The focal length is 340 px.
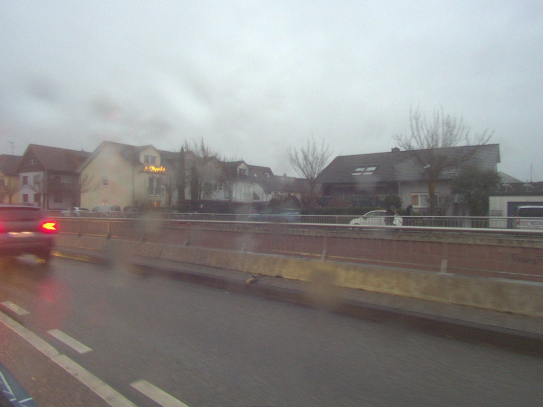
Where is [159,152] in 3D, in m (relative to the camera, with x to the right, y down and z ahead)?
(-16.11, -7.11, 48.50)

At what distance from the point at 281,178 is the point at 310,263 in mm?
60413

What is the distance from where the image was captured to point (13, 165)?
57.8 m

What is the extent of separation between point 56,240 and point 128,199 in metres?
33.9

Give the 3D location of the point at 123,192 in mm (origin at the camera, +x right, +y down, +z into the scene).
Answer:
(-17730, -1255, 40365)

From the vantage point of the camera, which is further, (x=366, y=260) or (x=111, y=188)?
(x=111, y=188)

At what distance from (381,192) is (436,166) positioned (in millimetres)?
23341

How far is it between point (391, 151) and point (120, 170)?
107ft

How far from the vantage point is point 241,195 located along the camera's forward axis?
5457 centimetres

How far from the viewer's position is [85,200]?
144ft

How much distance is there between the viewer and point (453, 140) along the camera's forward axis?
1401 centimetres

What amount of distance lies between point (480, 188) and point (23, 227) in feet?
93.1

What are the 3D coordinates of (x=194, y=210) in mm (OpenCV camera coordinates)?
(-8520, 697, 37682)

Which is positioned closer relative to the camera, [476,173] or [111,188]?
[476,173]

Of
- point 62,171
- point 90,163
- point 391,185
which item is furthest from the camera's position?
point 62,171

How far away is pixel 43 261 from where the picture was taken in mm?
7749

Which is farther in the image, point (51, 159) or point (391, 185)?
point (51, 159)

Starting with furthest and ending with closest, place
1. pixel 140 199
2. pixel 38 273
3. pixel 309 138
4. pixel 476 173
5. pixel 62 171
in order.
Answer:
pixel 62 171
pixel 140 199
pixel 476 173
pixel 309 138
pixel 38 273

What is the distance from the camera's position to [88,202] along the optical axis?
4373cm

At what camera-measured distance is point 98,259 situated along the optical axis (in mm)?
9482

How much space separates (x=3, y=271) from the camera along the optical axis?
294 inches

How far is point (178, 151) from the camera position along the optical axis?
41833 millimetres

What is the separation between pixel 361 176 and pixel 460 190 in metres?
10.5
